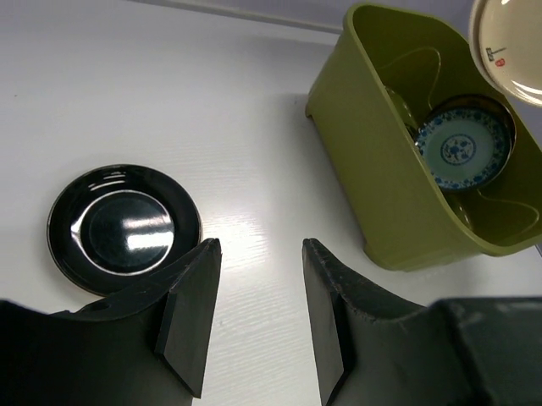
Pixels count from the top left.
Need depth of the black plate from the camera. (in mm)
Approximately 342 millimetres
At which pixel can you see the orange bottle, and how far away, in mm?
No orange bottle in view, so I can't say.
Could you work out the distance between the point at (69, 86) and the point at (141, 343), in mm?
Approximately 451 millimetres
Find a blue-teal patterned plate. Give the pixel, then the depth in mm.
(461, 152), 547 millimetres
